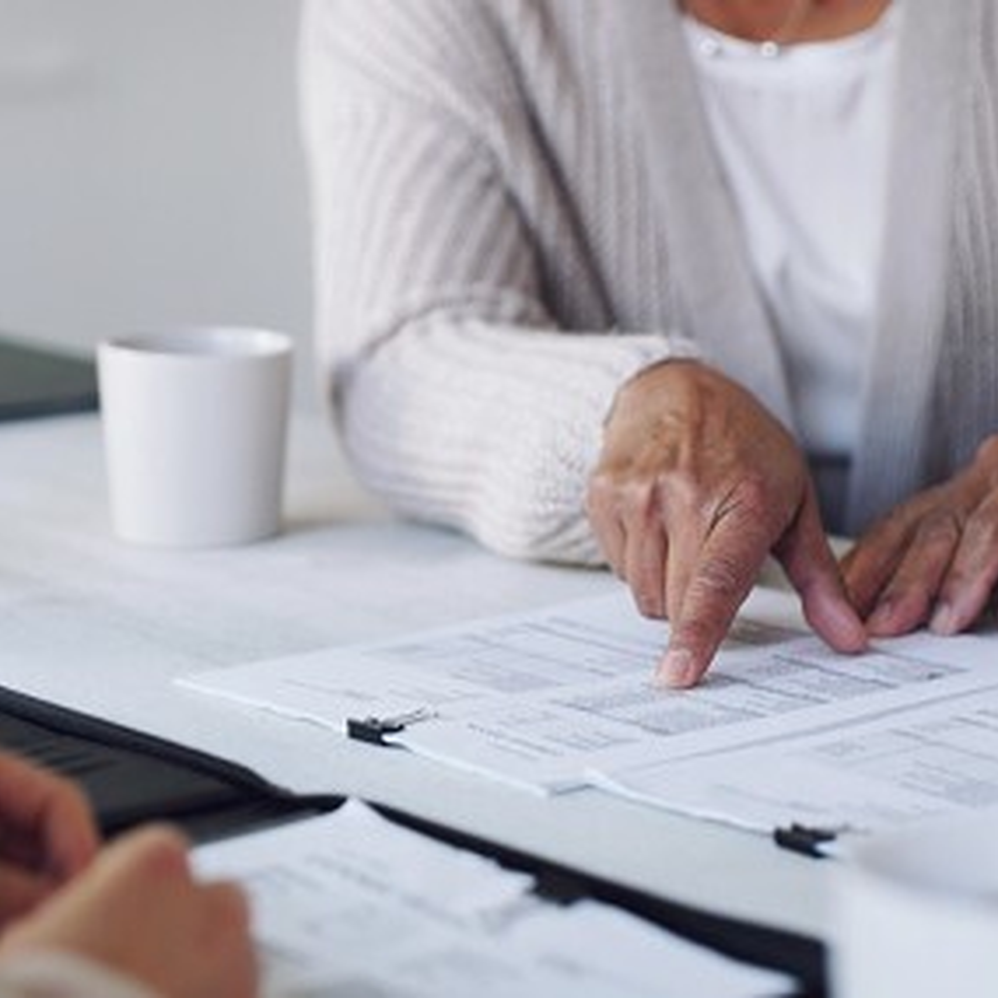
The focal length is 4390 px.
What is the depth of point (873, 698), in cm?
165.9
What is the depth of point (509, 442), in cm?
193.2
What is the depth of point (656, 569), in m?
1.786
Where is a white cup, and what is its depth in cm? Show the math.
Pixel: (194, 435)
Endpoints: (190, 544), (201, 327)
Size in the image = √((201 - 190)² + (544 - 327)²) = 217 px
True size ≈ 9.5 cm
Distance from the camera = focal length × true size / size in the image = 4390 × 9.5 / 217 = 192.2 cm
